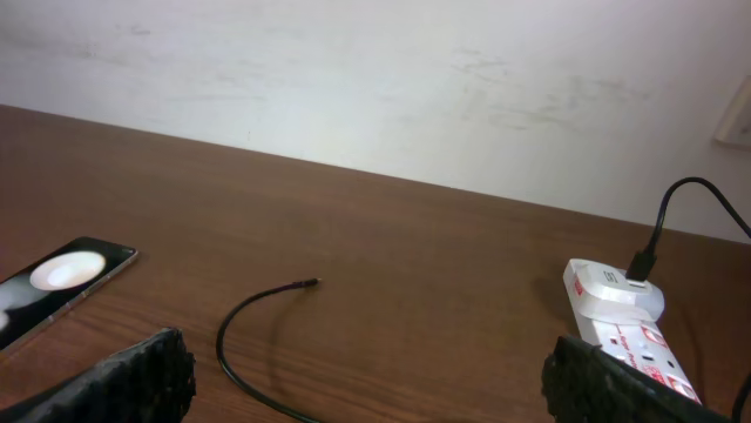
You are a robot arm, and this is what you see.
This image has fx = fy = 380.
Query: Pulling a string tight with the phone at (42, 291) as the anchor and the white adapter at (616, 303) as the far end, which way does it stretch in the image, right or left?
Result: Right
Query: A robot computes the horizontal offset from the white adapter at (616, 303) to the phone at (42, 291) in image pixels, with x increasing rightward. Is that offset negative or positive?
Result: Negative
